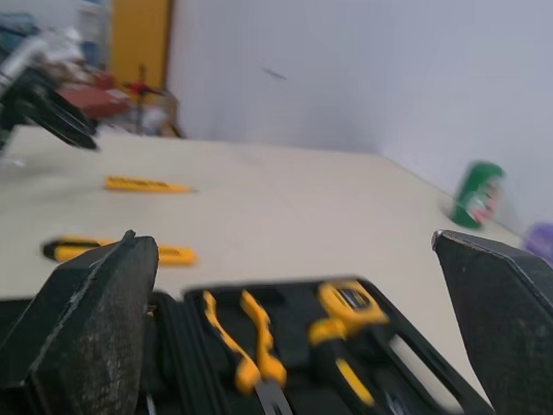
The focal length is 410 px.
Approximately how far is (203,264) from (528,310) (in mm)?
377

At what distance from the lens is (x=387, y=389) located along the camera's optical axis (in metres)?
0.276

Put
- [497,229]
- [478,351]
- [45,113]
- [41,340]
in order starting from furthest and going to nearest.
[497,229] > [45,113] > [478,351] > [41,340]

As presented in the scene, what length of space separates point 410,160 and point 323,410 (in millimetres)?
736

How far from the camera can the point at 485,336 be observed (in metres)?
0.078

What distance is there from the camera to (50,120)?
1.510 ft

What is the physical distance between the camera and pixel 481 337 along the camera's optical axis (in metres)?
0.079

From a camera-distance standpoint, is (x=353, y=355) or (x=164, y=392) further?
(x=353, y=355)

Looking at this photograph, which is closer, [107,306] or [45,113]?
[107,306]

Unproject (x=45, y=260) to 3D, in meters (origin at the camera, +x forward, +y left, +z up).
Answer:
(0.377, 0.219, -0.050)

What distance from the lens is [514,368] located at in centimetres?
6.9

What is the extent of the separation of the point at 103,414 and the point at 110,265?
2.4 cm

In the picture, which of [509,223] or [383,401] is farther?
[509,223]

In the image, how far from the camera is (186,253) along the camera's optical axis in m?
0.420

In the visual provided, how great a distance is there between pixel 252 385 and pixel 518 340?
0.223 m

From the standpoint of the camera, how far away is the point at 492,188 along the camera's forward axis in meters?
0.654

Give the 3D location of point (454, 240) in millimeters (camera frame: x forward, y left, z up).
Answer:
(91, -40, -7)

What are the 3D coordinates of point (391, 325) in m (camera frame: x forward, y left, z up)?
(0.341, -0.097, -0.100)

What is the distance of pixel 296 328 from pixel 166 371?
0.104m

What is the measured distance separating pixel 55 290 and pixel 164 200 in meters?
0.484

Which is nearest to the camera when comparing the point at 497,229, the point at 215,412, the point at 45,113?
the point at 215,412

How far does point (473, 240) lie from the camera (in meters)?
0.086

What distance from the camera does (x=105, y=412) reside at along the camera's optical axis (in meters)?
0.064
